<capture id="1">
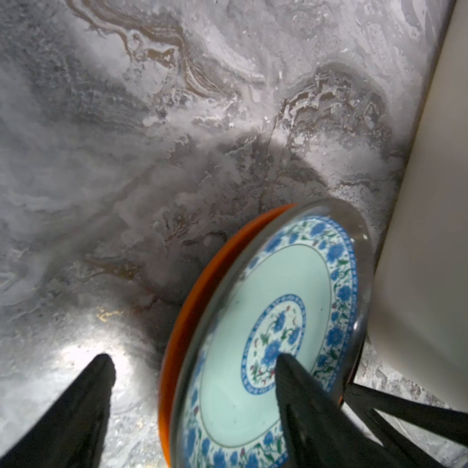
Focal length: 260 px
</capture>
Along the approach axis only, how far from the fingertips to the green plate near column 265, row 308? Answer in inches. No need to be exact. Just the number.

2

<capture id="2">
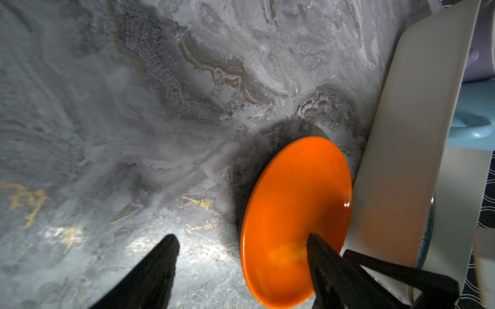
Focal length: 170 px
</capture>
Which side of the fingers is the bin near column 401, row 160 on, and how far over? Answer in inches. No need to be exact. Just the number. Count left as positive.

-7

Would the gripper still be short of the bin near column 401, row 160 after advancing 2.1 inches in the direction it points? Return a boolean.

true

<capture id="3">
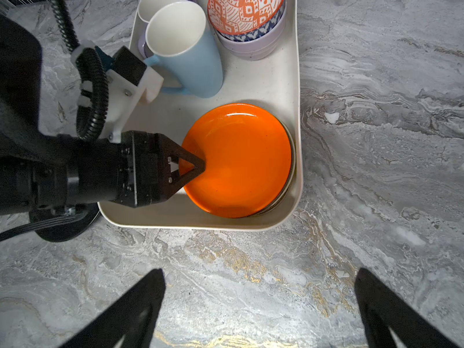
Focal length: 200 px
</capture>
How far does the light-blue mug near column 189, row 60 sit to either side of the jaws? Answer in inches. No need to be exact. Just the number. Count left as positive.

3

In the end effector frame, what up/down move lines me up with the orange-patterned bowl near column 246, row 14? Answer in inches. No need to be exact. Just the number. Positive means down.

-6

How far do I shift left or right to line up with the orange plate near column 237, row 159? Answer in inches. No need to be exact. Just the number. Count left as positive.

1

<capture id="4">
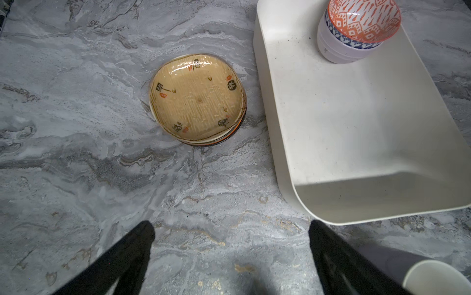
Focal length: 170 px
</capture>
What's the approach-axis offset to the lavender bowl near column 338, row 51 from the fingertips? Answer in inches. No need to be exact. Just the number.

10

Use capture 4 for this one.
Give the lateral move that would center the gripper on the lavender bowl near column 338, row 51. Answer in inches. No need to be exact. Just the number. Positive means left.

-8

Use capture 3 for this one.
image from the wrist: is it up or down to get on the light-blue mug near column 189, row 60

up

